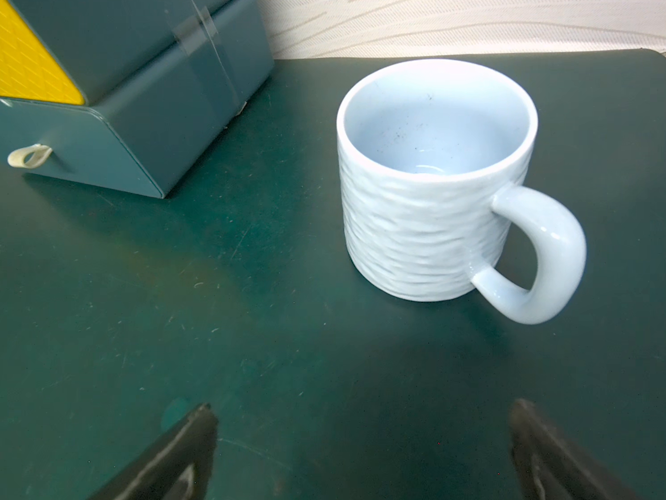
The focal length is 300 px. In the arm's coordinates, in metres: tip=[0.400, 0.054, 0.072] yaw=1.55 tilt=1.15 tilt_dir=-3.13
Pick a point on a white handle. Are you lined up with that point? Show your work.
White handle: pixel (42, 150)
Spot straight below the gripper: (364, 454)
Offset right in the image ~ -0.255 m
Offset up in the image ~ 0.186 m
Image right, in the arm's axes = (cos(yaw), sin(yaw)) = (cos(1.55), sin(1.55)) = (0.021, 1.000)
Image up, in the arm's axes = (-sin(yaw), cos(yaw)) = (-1.000, 0.021)
Move = offset right * image right + offset up * image up = -0.255 * (0.021, 1.000) + 0.186 * (-1.000, 0.021) = (-0.191, -0.251) m
New position = tip + move = (0.400, 0.054) + (-0.191, -0.251) = (0.209, -0.197) m
Length of the move = sqrt((-0.191)**2 + (-0.251)**2) = 0.315 m
Lined up (within 0.02 m)? 0.315 >= 0.02, so no
